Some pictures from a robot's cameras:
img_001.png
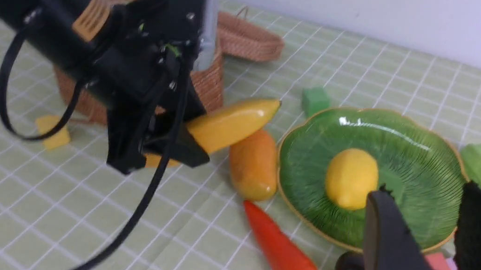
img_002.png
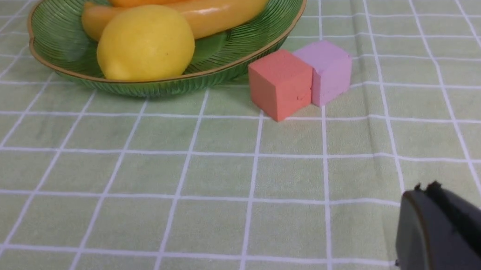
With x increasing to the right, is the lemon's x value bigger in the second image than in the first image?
no
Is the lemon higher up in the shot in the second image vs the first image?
yes
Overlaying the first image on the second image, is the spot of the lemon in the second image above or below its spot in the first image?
above
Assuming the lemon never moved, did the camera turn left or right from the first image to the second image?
right
